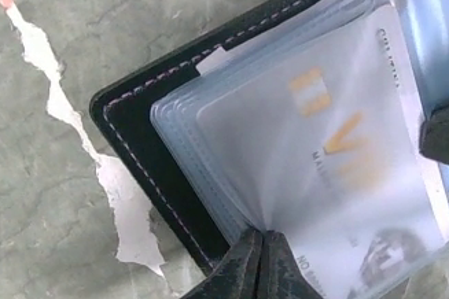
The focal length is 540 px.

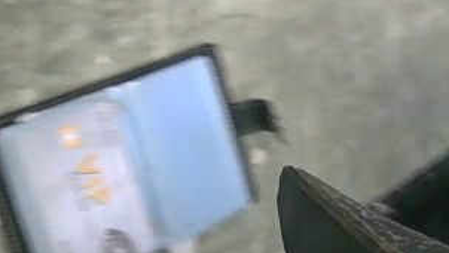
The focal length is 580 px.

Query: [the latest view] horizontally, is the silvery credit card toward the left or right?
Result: Left.
